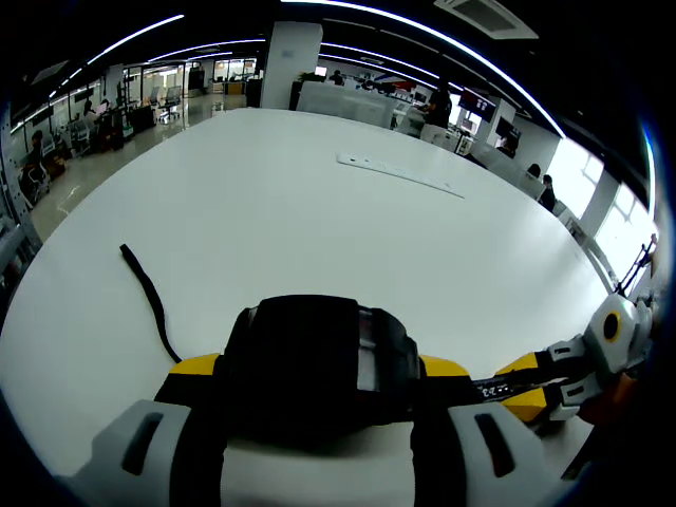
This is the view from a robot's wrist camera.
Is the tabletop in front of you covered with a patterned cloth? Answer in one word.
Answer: No
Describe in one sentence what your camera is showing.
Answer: A wide-angle view of a white table in an office shows a dark object between two grey-and-yellow gripper fingers, with a black strap, a white strip and another robotic device also on the table.
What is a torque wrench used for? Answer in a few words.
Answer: Tightening bolts to a set torque
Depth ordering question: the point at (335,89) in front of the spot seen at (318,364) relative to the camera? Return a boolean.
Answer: false
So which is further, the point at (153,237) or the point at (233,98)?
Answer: point at (233,98)
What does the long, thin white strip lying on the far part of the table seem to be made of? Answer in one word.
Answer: Plastic
